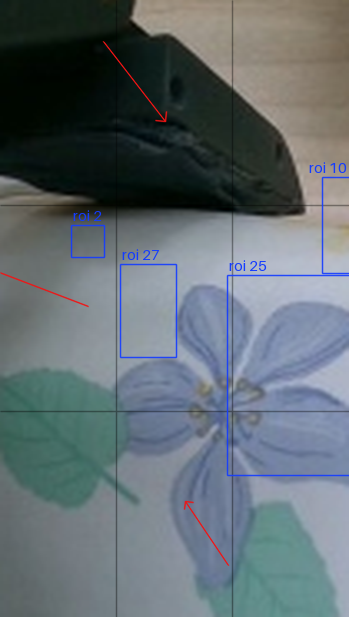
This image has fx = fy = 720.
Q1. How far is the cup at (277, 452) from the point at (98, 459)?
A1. About 1.7 centimeters

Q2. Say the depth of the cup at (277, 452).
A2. About 6.2 centimeters

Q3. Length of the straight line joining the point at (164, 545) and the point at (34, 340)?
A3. About 2.5 centimeters

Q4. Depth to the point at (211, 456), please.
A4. About 6.4 centimeters

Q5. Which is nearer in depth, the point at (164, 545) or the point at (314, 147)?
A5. The point at (164, 545)

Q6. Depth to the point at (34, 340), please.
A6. About 7.6 centimeters

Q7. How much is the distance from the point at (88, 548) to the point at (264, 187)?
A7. About 4.6 centimeters

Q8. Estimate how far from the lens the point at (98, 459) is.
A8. About 6.8 centimeters

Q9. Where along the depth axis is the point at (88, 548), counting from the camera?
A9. About 6.7 centimeters

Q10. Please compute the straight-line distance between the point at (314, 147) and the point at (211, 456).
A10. About 12.8 centimeters

